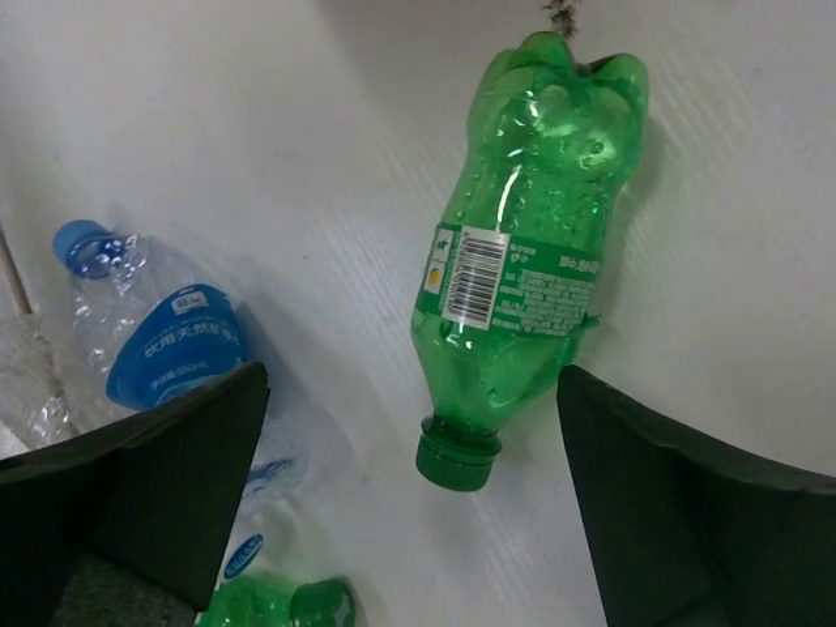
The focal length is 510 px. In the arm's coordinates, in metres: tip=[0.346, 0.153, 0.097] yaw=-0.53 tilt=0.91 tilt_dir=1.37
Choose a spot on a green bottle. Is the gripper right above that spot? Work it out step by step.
Green bottle: at (537, 248)
Going straight down, the gripper lands at: (445, 364)
Error right in the picture ≈ 0.031 m
Error up in the picture ≈ 0.038 m
Picture right, in the arm's axes = (cos(yaw), sin(yaw)) = (cos(-0.53), sin(-0.53)) = (0.863, -0.506)
Picture up, in the arm's axes = (-sin(yaw), cos(yaw)) = (0.506, 0.863)
Move = error right * picture right + error up * picture up = 0.031 * (0.863, -0.506) + 0.038 * (0.506, 0.863) = (0.046, 0.017) m
Target = tip + move = (0.346, 0.153) + (0.046, 0.017) = (0.392, 0.170) m
Distance to move = sqrt(0.046^2 + 0.017^2) = 0.049 m
Lined up (within 0.02 m)? 0.049 >= 0.02, so no
